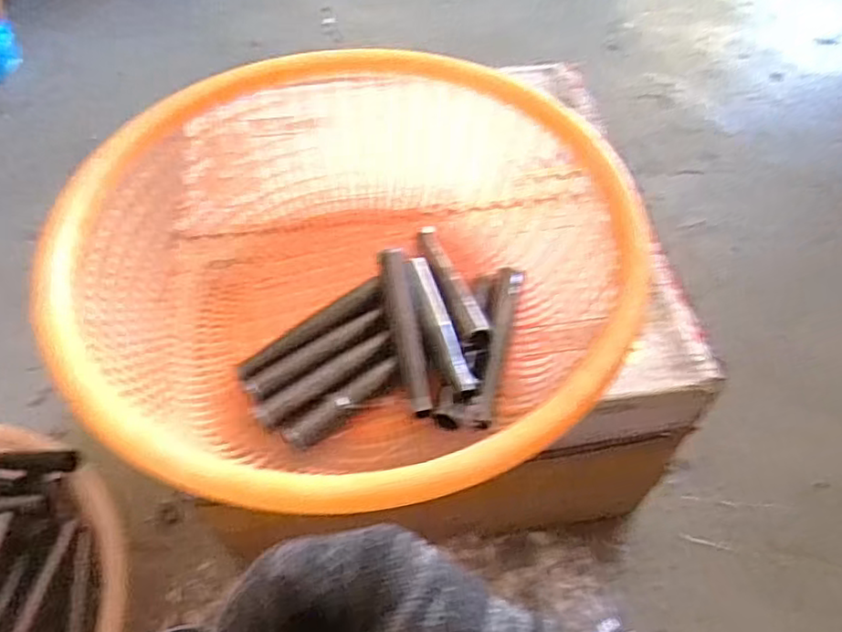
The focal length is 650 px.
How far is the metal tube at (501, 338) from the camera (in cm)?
52.0
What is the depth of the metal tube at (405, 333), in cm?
50.5
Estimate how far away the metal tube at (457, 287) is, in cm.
54.9
